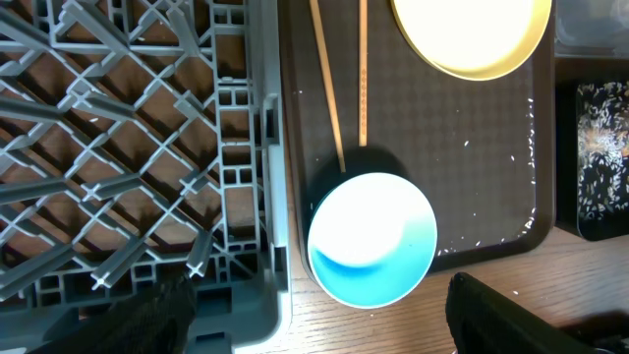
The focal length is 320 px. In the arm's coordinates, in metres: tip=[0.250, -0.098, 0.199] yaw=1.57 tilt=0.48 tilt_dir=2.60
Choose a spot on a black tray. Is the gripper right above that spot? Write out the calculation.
Black tray: pixel (435, 111)
Spot straight below the gripper: (268, 219)
Offset right in the image ≈ 0.182 m
Offset up in the image ≈ 0.091 m
Image right, in the arm's axes = (cos(yaw), sin(yaw)) = (cos(1.57), sin(1.57)) = (0.001, 1.000)
Image up, in the arm's axes = (-sin(yaw), cos(yaw)) = (-1.000, 0.001)
Move = offset right × image right + offset up × image up = 0.182 × (0.001, 1.000) + 0.091 × (-1.000, 0.001) = (-0.091, 0.182) m
Goal = tip + move = (0.250, -0.098) + (-0.091, 0.182) = (0.159, 0.084) m
Length of the move = √((-0.091)² + 0.182²) = 0.203 m
Lined up (within 0.02 m)? 0.203 ≥ 0.02, so no
